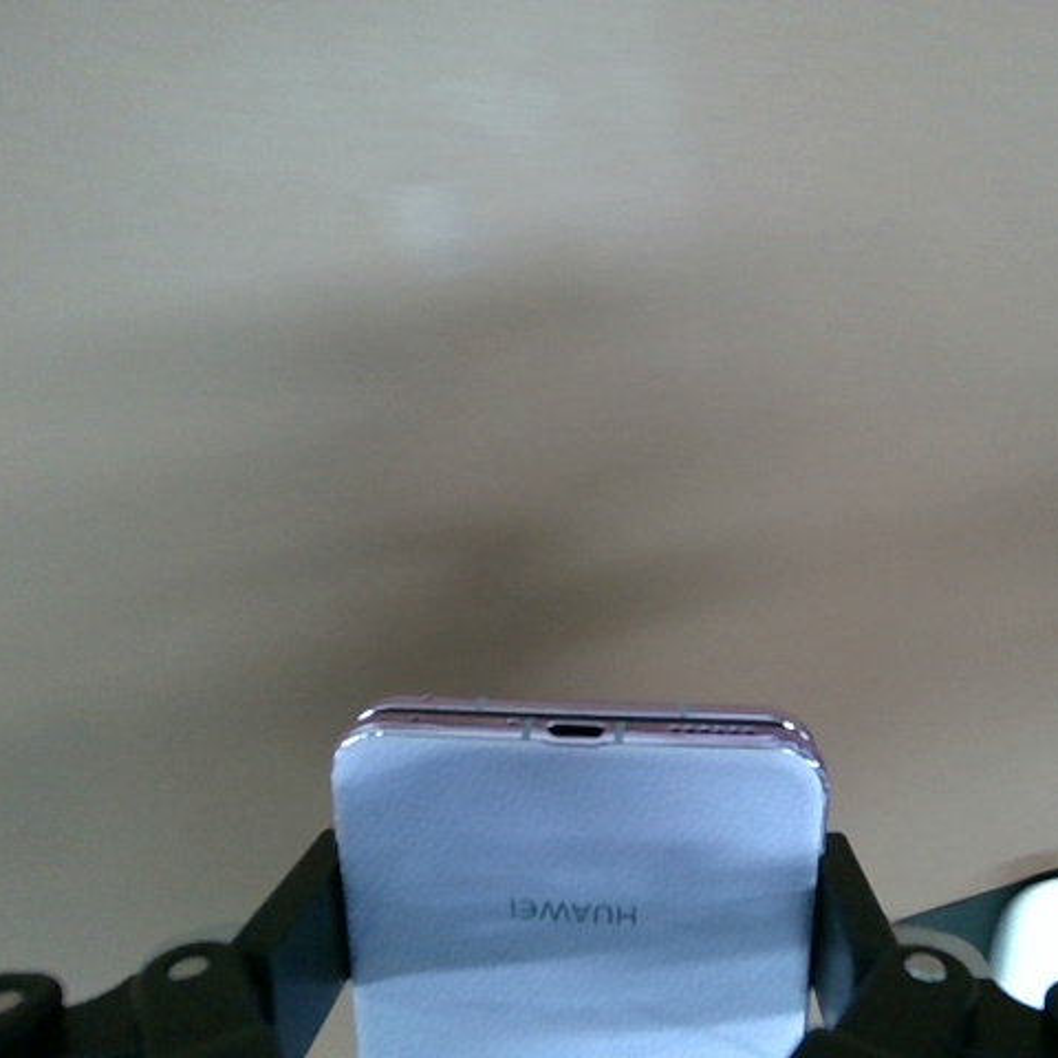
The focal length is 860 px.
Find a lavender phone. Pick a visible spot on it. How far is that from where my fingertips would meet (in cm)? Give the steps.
Where the fingertips would meet: at (583, 861), depth ≈ 16.4 cm
Lavender phone: at (578, 880), depth ≈ 12.7 cm
Ahead = object depth - fingertip depth = 12.7 - 16.4 = -3.7 cm
Right of the fingertips ≈ 0.2 cm
Down from the fingertips ≈ -1.1 cm
Total distance = sqrt(ahead^2 + right^2 + down^2) = sqrt((-3.7)^2 + 0.2^2 + (-1.1)^2) = 3.9 cm
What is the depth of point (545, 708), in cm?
12.9
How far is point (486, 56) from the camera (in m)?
0.28
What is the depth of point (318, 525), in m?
0.32
